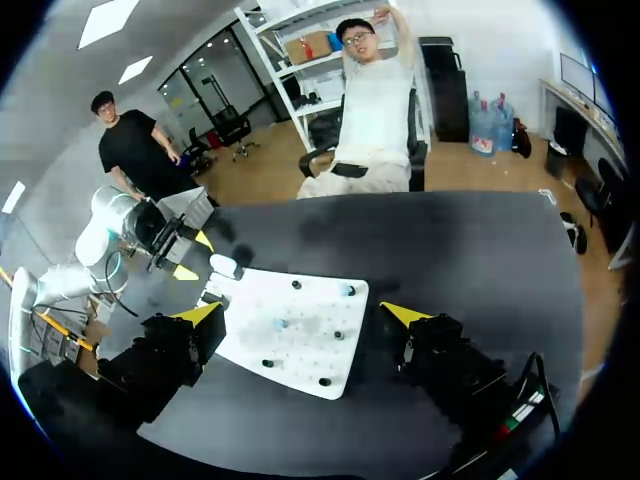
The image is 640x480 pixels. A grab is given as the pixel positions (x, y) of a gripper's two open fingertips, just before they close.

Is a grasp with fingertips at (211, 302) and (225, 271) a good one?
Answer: No

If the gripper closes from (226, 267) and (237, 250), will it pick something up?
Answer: No

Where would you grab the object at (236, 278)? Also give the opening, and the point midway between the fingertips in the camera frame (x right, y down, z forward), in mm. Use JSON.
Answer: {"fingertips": [[219, 282], [235, 257]], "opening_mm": 55, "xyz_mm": [-148, 66, 364]}

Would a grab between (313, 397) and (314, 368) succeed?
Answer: No

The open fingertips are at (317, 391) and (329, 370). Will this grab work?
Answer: Yes

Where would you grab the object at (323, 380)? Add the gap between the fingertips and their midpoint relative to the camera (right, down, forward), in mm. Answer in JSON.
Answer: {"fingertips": [[319, 393], [331, 370]], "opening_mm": 31, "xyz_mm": [19, 170, 198]}

